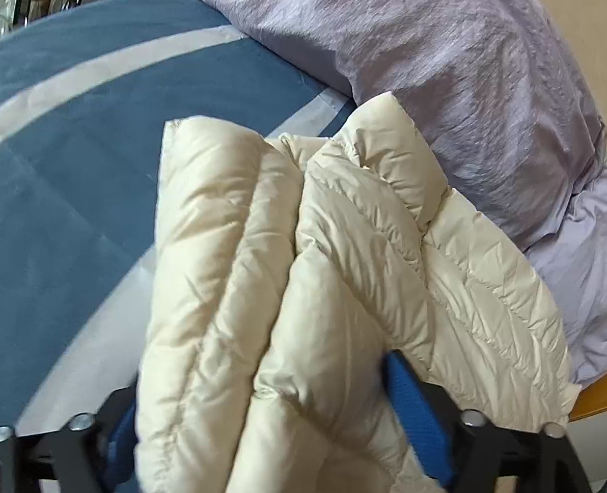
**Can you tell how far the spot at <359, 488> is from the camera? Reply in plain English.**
The spot at <359, 488> sits 88 mm from the camera.

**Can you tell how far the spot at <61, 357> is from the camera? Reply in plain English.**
The spot at <61, 357> sits 84 mm from the camera.

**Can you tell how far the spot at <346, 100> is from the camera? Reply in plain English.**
The spot at <346, 100> sits 338 mm from the camera.

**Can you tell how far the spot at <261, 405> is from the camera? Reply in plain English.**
The spot at <261, 405> sits 73 mm from the camera.

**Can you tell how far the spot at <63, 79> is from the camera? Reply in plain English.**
The spot at <63, 79> sits 128 mm from the camera.

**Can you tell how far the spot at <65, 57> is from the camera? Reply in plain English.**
The spot at <65, 57> sits 134 mm from the camera.

